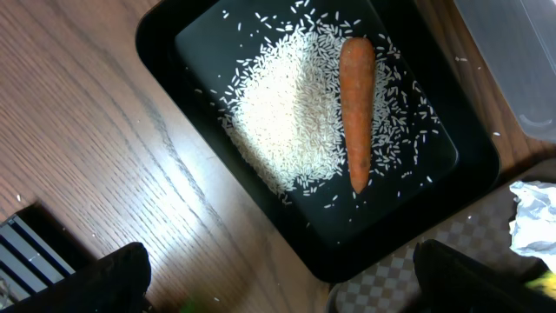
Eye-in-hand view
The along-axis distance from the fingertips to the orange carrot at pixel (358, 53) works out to 15.9 cm.
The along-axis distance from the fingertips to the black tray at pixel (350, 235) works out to 15.0 cm.
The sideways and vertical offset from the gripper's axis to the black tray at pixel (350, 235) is 7.1 cm to the right and 12.3 cm down.
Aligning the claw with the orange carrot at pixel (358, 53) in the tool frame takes 6.0 cm to the right and 4.8 cm up.
